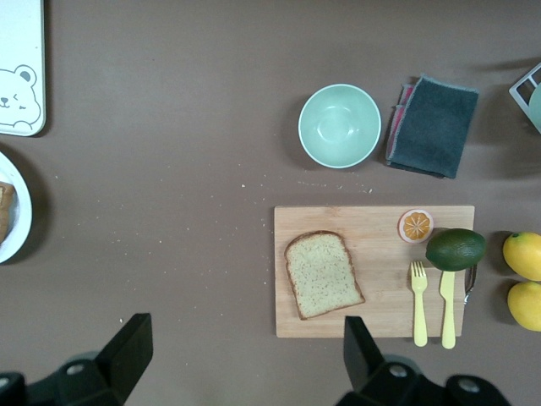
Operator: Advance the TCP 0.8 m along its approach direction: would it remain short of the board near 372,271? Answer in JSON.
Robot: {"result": false}
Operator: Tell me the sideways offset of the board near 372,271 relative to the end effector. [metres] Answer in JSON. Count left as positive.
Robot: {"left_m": -0.184}
